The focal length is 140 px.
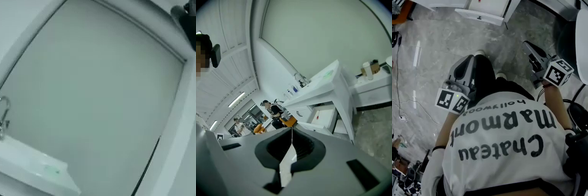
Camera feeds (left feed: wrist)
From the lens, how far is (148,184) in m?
1.14

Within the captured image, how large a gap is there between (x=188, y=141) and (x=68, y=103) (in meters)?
1.22

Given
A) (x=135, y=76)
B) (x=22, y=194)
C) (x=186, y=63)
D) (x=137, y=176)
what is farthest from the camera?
(x=186, y=63)

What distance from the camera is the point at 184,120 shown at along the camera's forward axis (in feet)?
4.47

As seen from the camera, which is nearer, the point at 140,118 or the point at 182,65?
the point at 140,118

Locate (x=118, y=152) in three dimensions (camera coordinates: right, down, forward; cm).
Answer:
(19.6, 46.8, 121.6)

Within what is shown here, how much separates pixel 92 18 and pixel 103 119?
1.05 m

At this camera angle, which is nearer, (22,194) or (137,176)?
(22,194)

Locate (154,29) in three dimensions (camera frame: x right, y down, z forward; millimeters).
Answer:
(662, -826, 1725)

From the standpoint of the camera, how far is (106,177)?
1.11 m

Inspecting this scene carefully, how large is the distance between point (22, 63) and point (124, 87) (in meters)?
0.92

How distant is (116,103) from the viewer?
4.366ft

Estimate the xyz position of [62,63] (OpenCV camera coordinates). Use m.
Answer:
(-0.298, -0.301, 1.256)

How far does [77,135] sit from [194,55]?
171.8 cm

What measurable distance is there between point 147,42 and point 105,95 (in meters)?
0.88

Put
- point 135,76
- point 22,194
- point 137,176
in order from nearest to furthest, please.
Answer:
point 22,194, point 137,176, point 135,76

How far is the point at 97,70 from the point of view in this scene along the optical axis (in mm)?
1355

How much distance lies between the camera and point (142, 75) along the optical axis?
1.52 meters

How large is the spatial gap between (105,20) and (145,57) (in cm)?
56.2

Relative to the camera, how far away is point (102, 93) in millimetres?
1307

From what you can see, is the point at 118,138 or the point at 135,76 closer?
the point at 118,138

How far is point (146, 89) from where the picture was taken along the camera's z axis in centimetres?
149.6

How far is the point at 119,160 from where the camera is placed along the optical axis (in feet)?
3.93
